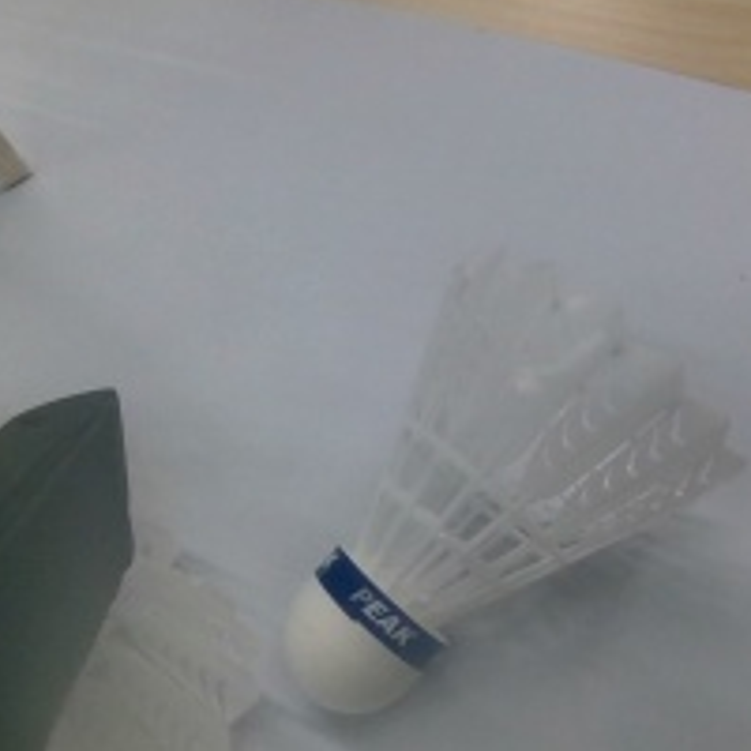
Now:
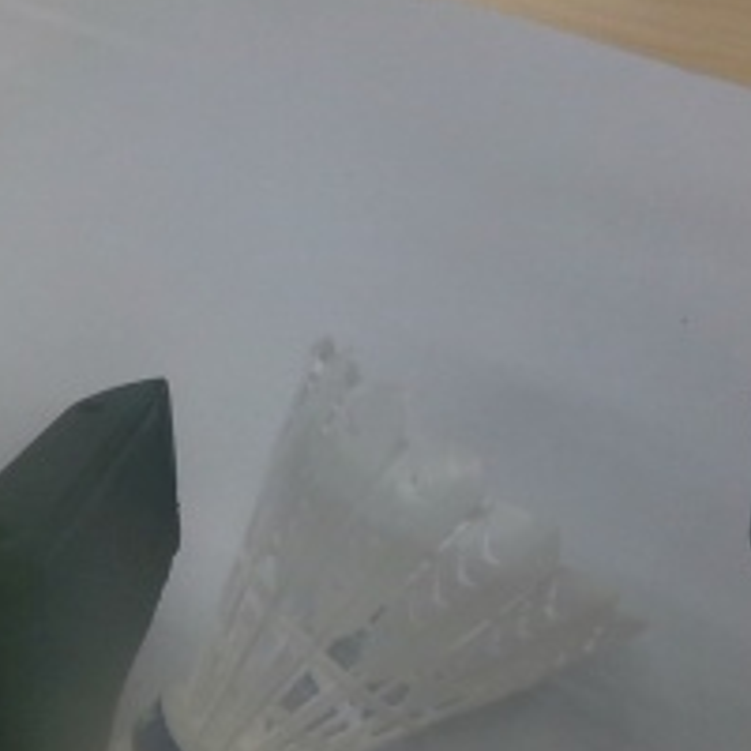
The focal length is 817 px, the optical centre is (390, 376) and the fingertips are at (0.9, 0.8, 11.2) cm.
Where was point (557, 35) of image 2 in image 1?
[611, 62]
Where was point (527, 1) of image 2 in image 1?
[577, 42]
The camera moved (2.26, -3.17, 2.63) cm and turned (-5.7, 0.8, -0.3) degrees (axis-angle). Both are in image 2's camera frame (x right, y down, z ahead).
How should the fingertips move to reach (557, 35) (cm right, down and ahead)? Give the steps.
Same point in image 1: (611, 62)
Lens distortion: small
Without the rotation = (611, 62) rotated by (5.7, -0.8, 0.3) degrees = (610, -33)
Disparity in y = -33 − 35 = -68 px
Pixels from centre = -33 − 376 = -409 px
Depth = (focal length × move down − pixels from centre × move ahead) / disparity = (817 × (-3.17) − (-409) × 2.63) / (-68) = (-2589.89 − (-1075.67)) / (-68) = -1514.22 / (-68) = 22.3 cm
Right of the camera = (x − centre x) × depth / focal length = (557 − 390) × 22.3 / 817 = 4.6 cm
Down from the camera = (y − centre y) × depth / focal length = (35 − 376) × 22.3 / 817 = -9.3 cm
Offset = (right, down, depth) − fingertips = (4.6, -9.3, 22.3) − (0.9, 0.8, 11.2) = (3.7, -10.1, 11.1) cm
Would the fingertips close on that exact spot? no
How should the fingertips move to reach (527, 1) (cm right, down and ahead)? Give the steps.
Same point in image 1: (577, 42)
Lens distortion: small
Without the rotation = (577, 42) rotated by (5.7, -0.8, 0.3) degrees = (576, -55)
Disparity in y = -55 − 1 = -56 px
Pixels from centre = -55 − 376 = -431 px
Depth = (focal length × move down − pixels from centre × move ahead) / disparity = (817 × (-3.17) − (-431) × 2.63) / (-56) = (-2589.89 − (-1133.53)) / (-56) = -1456.36 / (-56) = 26.0 cm
Right of the camera = (x − centre x) × depth / focal length = (527 − 390) × 26.0 / 817 = 4.4 cm
Down from the camera = (y − centre y) × depth / focal length = (1 − 376) × 26.0 / 817 = -11.9 cm
Offset = (right, down, depth) − fingertips = (4.4, -11.9, 26.0) − (0.9, 0.8, 11.2) = (3.5, -12.7, 14.8) cm
Would the fingertips close on that exact spot? no
